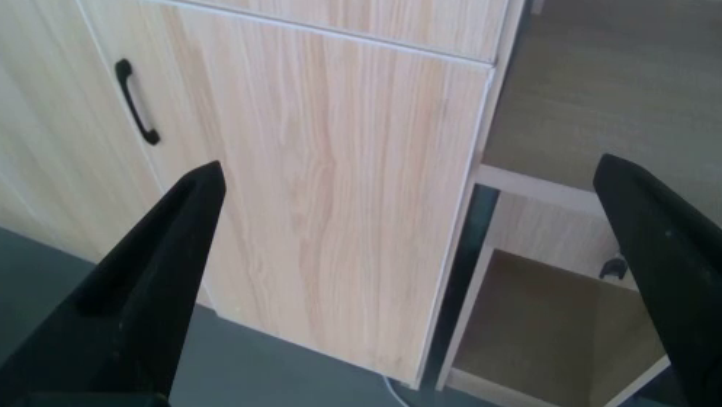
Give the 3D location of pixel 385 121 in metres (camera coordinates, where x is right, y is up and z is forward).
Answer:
(0.025, 0.085, 0.499)

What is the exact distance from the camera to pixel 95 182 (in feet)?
2.99

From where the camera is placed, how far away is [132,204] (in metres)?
0.91

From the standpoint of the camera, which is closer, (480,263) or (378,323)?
(480,263)

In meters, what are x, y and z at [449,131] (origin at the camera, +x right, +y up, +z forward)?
(0.088, 0.071, 0.476)

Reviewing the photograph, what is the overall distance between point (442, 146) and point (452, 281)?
0.32 meters

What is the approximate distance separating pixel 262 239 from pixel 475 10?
530 millimetres

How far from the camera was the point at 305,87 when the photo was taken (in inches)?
19.95

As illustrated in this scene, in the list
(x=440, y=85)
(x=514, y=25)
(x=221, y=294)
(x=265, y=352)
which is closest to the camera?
(x=514, y=25)

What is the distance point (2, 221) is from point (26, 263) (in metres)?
0.17

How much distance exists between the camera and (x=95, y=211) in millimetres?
1026

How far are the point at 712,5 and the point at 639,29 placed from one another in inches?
6.01

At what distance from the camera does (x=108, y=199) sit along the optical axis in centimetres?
94.4

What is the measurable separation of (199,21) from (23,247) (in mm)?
1435

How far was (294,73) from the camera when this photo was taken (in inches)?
19.58

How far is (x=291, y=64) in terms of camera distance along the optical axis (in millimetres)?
490

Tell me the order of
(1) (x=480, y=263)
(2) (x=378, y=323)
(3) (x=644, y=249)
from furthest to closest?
(2) (x=378, y=323), (1) (x=480, y=263), (3) (x=644, y=249)

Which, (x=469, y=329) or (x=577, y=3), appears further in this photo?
(x=469, y=329)

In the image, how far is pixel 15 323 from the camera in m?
1.38

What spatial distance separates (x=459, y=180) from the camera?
519 millimetres

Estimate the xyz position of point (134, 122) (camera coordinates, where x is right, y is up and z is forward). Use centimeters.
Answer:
(-32.8, 11.6, 68.7)

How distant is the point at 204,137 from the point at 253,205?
0.13 meters
